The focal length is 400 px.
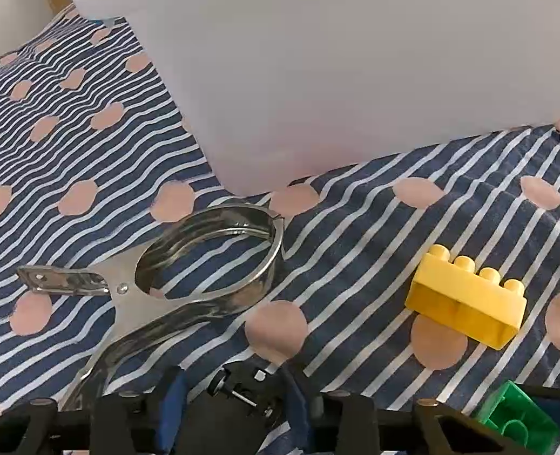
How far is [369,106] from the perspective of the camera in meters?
0.174

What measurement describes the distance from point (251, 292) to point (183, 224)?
0.151 ft

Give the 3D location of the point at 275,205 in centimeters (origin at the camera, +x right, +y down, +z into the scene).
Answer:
(-0.2, -1.1, 20.1)

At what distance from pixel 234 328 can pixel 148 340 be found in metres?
0.036

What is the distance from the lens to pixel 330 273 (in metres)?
0.173

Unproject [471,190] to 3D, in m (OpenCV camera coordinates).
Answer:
(0.095, -0.020, 0.181)

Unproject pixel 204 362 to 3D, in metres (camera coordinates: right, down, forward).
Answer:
(-0.030, 0.054, 0.152)

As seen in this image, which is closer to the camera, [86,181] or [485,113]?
[485,113]

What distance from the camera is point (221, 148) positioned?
0.179 m

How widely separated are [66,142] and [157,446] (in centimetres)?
23.1

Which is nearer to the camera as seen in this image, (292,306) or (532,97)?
(292,306)

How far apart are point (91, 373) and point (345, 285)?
113 millimetres

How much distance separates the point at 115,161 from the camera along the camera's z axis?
230 millimetres

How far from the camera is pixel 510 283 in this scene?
0.459 feet

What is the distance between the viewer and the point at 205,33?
123 mm

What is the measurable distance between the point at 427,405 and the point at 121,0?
0.456ft

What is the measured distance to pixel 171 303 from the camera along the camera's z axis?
15.2cm

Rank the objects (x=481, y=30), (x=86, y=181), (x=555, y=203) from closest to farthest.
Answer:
(x=481, y=30)
(x=555, y=203)
(x=86, y=181)

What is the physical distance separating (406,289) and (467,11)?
12.1cm

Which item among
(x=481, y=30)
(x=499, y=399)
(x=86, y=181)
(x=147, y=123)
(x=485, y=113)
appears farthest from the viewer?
(x=147, y=123)

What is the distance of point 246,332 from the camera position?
0.525ft

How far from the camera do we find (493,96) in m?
0.182

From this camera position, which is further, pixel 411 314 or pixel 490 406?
pixel 411 314
